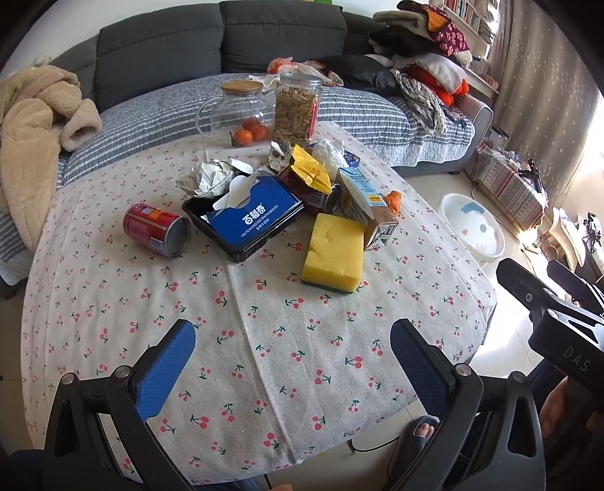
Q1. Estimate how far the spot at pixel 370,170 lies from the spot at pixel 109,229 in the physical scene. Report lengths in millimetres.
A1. About 477 mm

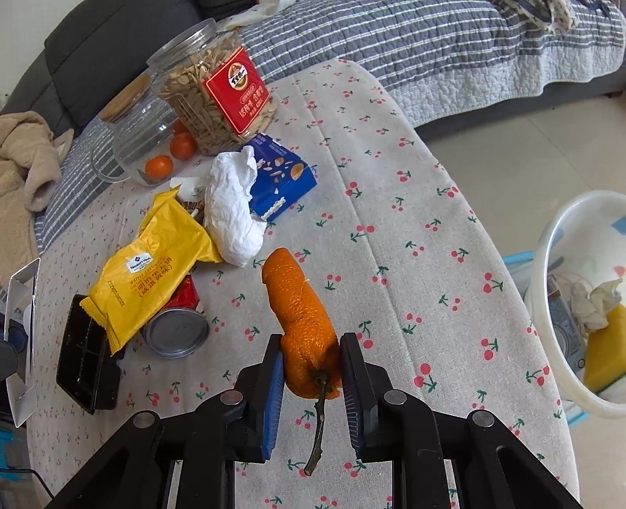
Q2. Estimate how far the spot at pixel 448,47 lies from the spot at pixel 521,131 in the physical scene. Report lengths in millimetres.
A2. About 378 mm

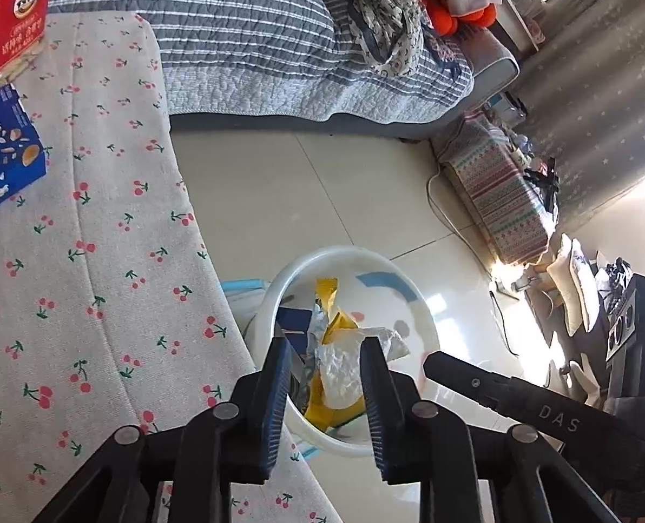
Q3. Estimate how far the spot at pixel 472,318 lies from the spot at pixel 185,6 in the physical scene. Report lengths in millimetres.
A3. About 1067 mm

